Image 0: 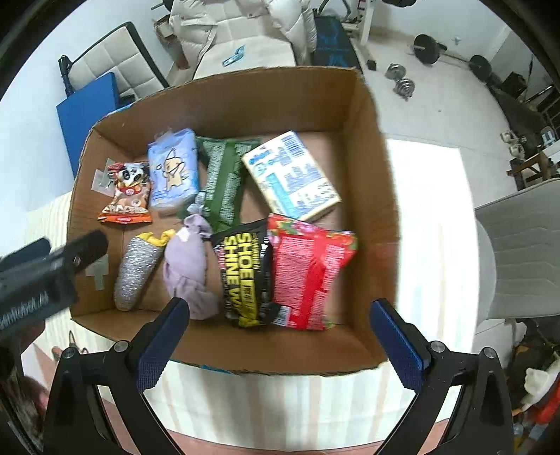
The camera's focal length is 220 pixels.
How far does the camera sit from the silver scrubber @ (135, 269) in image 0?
211 millimetres
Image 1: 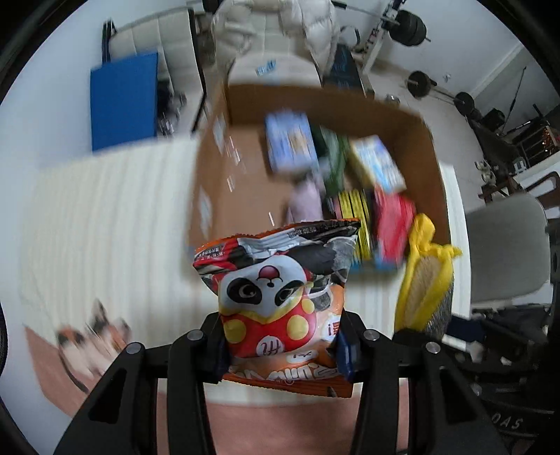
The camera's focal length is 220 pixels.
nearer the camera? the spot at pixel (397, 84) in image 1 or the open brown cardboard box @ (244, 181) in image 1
the open brown cardboard box @ (244, 181) in image 1
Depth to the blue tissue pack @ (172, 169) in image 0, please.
215 millimetres
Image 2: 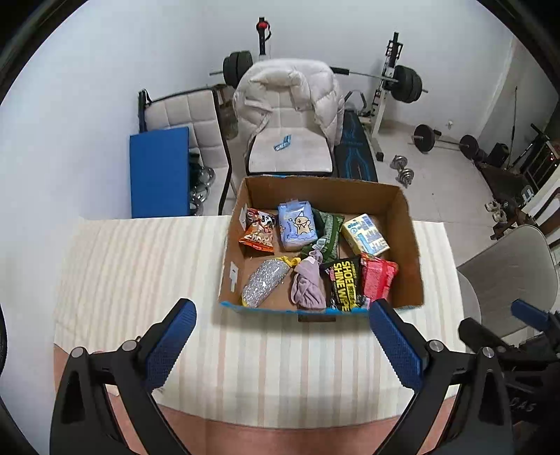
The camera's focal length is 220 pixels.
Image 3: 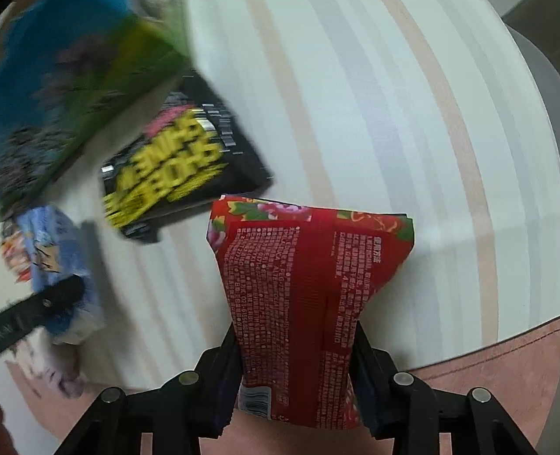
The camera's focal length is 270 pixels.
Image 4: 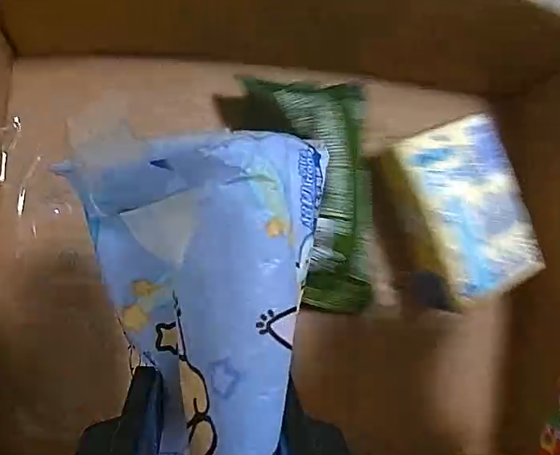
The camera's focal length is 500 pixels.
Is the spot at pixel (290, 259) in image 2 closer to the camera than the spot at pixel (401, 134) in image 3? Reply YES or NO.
NO
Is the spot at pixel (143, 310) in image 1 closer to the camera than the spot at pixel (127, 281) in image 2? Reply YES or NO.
YES
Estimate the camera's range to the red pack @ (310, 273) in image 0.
178 millimetres
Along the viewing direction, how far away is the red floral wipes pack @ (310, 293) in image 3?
80 millimetres
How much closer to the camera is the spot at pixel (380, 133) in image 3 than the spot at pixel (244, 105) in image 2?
866 millimetres
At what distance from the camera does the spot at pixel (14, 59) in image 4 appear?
228 millimetres
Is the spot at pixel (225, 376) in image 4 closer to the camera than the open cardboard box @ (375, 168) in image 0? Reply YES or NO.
YES
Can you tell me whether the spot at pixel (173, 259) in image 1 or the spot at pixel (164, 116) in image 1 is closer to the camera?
the spot at pixel (173, 259) in image 1
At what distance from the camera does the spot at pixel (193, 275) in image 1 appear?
298 millimetres
